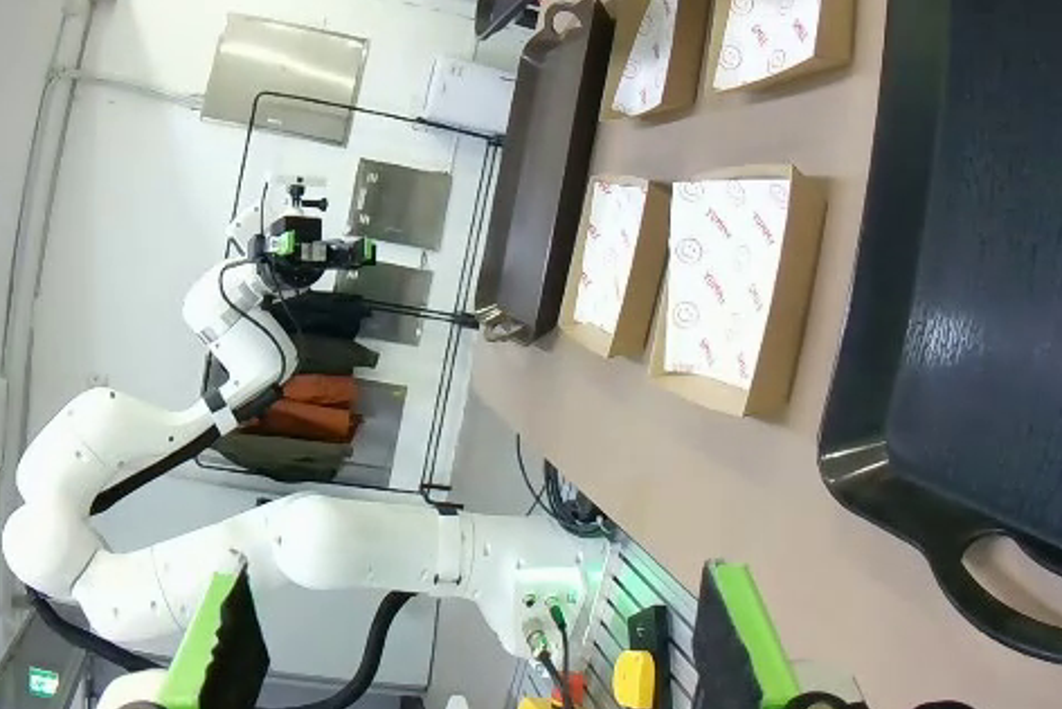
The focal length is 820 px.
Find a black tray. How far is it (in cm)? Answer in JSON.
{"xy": [1004, 399], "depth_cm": 28.2}
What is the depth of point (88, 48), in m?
4.102
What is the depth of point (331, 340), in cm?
401.8
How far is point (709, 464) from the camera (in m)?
0.518
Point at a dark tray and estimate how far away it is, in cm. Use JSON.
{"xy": [570, 122], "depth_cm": 80.2}
